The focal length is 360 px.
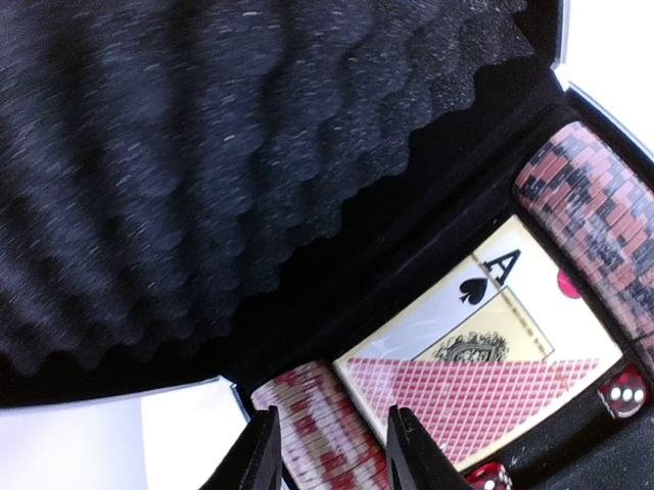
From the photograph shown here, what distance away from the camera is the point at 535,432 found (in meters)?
0.11

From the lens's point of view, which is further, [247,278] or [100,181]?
[247,278]

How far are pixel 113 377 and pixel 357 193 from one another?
0.12 m

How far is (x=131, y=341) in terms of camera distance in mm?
115

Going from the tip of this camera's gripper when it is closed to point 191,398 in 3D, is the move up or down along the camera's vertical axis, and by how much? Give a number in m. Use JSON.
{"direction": "down", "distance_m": 0.056}

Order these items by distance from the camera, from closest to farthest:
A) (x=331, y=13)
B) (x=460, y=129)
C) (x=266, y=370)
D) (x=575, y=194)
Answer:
(x=331, y=13) → (x=575, y=194) → (x=460, y=129) → (x=266, y=370)

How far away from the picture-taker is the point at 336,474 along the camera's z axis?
0.386 feet

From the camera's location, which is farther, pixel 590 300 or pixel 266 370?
pixel 266 370

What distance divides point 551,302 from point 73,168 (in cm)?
13.8

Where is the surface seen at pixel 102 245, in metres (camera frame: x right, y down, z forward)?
(-0.055, 0.000, 0.077)

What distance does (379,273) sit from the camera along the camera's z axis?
12.8cm

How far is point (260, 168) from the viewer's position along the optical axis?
91mm

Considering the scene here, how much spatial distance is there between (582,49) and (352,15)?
0.08 meters

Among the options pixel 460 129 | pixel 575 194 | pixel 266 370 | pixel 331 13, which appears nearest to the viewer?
pixel 331 13

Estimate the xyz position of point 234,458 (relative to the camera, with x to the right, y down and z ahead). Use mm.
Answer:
(-20, 46, 67)

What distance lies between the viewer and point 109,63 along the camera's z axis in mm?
46

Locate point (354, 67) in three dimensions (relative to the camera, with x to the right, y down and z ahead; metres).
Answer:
(0.006, -0.043, 0.079)

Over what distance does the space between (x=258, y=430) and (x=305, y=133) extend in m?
0.07

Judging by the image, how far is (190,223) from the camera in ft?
0.30

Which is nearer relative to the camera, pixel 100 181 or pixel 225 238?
pixel 100 181

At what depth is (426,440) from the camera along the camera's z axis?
0.07m

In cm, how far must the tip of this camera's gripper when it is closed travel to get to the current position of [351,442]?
4.0

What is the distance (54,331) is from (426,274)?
127 millimetres

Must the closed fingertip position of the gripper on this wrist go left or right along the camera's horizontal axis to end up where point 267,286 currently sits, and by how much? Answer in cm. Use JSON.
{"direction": "left", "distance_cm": 2.5}

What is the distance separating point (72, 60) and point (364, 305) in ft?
0.38

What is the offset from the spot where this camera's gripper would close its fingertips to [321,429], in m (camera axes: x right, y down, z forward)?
(-0.004, 0.020, 0.032)

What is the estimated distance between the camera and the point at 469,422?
11.2 centimetres
